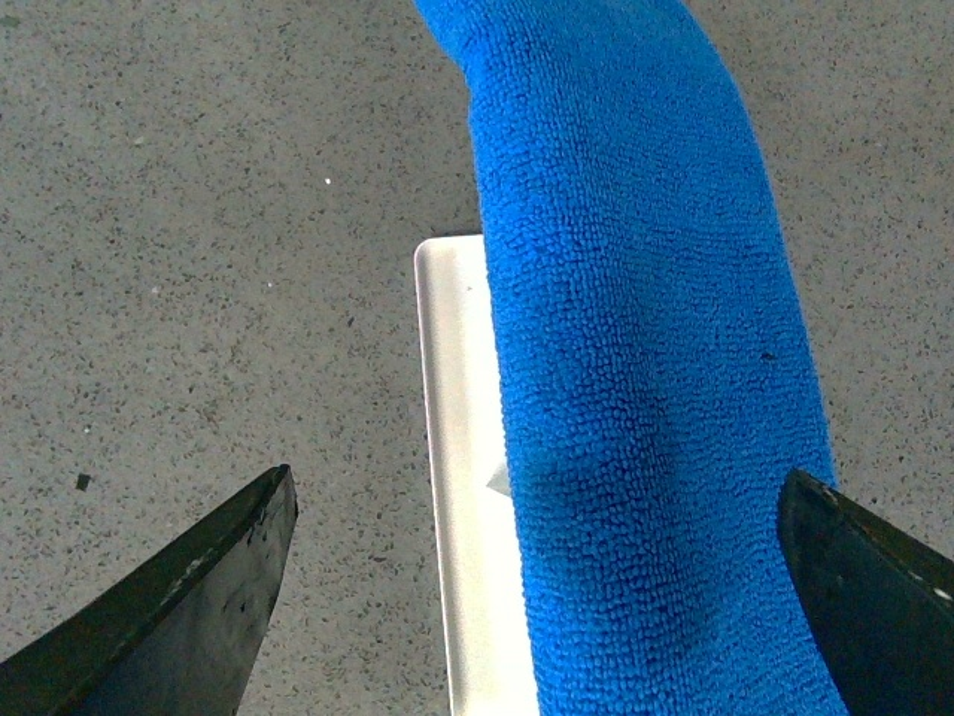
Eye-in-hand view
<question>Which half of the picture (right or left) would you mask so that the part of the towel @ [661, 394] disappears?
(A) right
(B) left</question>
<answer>(A)</answer>
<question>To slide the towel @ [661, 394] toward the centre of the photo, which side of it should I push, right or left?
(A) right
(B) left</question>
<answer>(A)</answer>
